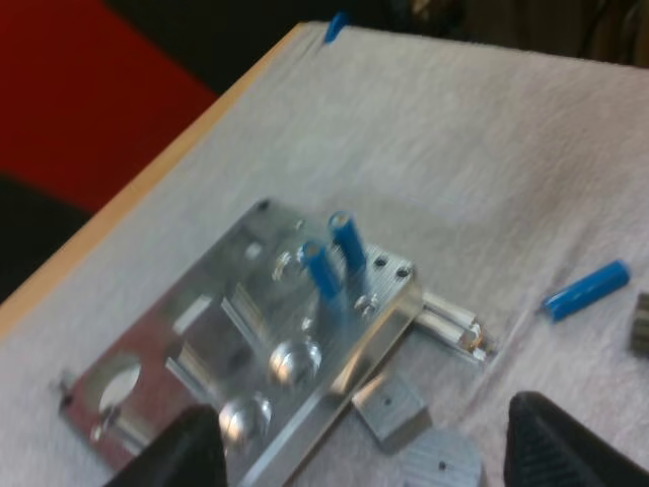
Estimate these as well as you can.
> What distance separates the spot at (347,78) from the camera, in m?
About 0.751 meters from the camera.
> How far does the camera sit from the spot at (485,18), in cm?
Roughly 171.2 centimeters from the viewpoint.
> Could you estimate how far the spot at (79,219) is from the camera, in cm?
It's roughly 106.6 centimeters from the lens.
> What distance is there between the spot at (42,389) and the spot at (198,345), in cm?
Best guess: 20.4 centimeters.
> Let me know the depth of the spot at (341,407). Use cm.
It's about 44.6 centimeters away.
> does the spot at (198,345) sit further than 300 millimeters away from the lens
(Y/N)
Y
